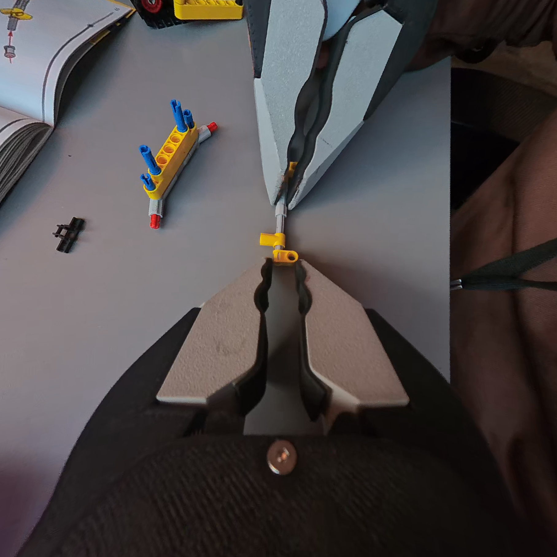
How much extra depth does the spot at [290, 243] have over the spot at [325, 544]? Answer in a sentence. The spot at [290, 243] is farther from the camera than the spot at [325, 544] by 124 mm.
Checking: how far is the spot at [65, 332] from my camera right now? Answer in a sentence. From where the picture was taken, the spot at [65, 332] is about 130 mm away.
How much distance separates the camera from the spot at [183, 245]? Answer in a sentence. Along the camera's viewing axis, the spot at [183, 245] is 151 mm out.
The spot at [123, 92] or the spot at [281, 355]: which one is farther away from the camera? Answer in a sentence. Comparing how far the spot at [123, 92] and the spot at [281, 355] are from the camera, the farther is the spot at [123, 92].
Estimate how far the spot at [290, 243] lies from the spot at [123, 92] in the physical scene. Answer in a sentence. As the crow flies, the spot at [123, 92] to the spot at [290, 243] is 152 mm.
